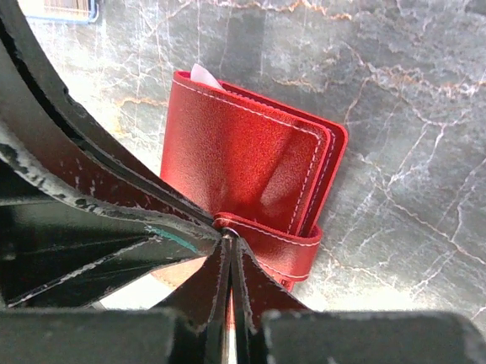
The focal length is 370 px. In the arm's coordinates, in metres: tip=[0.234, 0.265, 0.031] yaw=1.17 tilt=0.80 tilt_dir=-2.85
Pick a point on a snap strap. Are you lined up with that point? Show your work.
Snap strap: pixel (274, 247)
Where the gripper would land if lowered straight down: (260, 228)
Offset right in the image ≈ 0.016 m
Offset up in the image ≈ 0.000 m
Image right, in the arm's axes = (cos(yaw), sin(yaw)) = (cos(1.17), sin(1.17)) = (0.390, 0.921)
Image up, in the arm's axes = (-sin(yaw), cos(yaw)) = (-0.921, 0.390)
Move = offset right × image right + offset up × image up = 0.016 × (0.390, 0.921) + 0.000 × (-0.921, 0.390) = (0.006, 0.015) m
Target = tip + move = (0.234, 0.265) + (0.006, 0.015) = (0.240, 0.280) m
Distance to move = √(0.006² + 0.015²) = 0.016 m
Lined up (within 0.02 m)? 0.016 < 0.02, so yes
